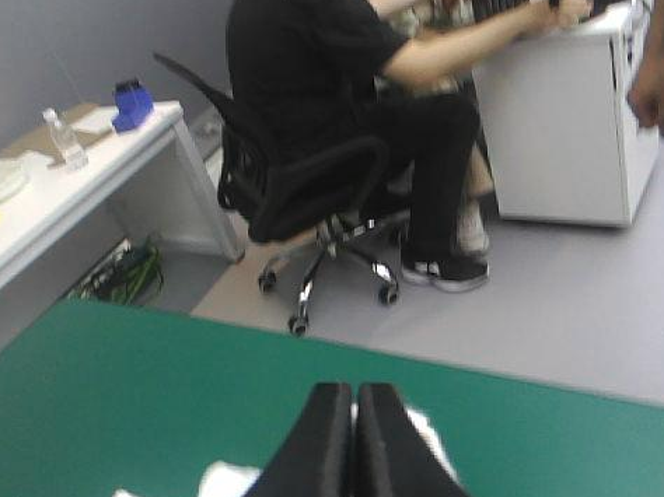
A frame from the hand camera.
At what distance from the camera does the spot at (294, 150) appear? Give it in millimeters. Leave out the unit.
1765
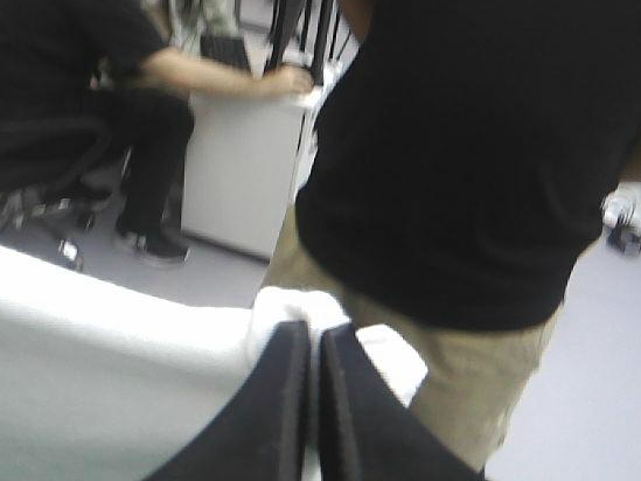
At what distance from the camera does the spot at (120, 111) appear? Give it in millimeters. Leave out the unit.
1629
